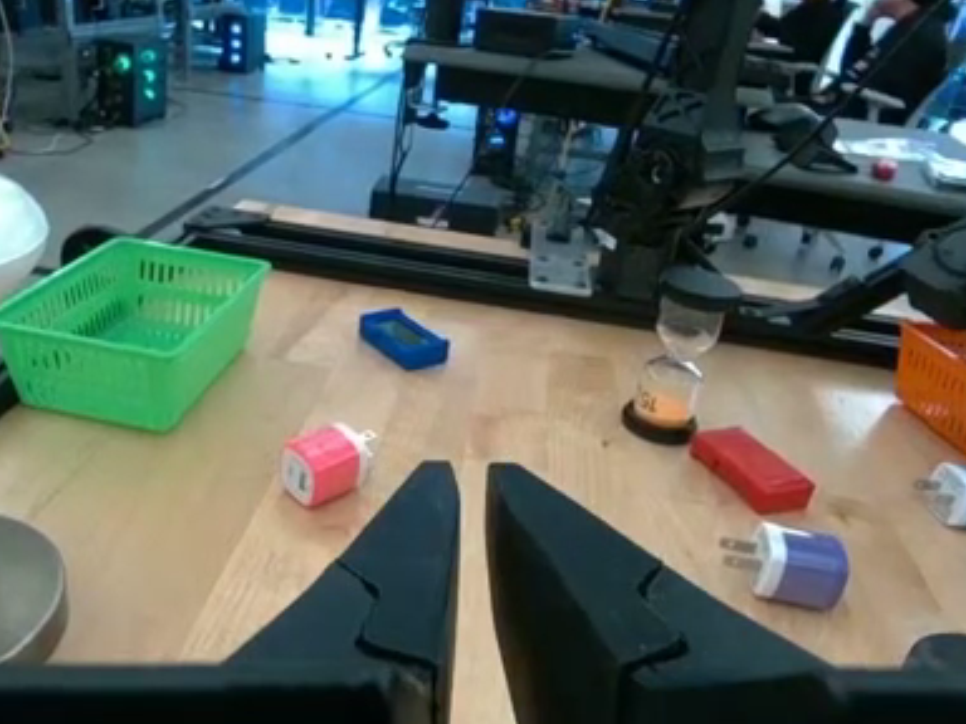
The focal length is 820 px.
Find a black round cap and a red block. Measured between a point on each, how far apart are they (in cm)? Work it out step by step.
Black round cap: pixel (695, 287), depth ≈ 46.1 cm
Red block: pixel (768, 481), depth ≈ 43.5 cm
Difference in the image plane ≈ 11.0 cm
Depth difference = 46.1 - 43.5 = 2.6 cm
Total distance = √(difference in the image plane² + depth difference²) = √(11.0² + 2.6²) = 11.3 cm
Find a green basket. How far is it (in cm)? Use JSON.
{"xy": [142, 368], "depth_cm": 42.1}
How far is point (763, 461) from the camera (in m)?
0.45
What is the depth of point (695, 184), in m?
0.60
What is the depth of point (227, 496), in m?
0.41
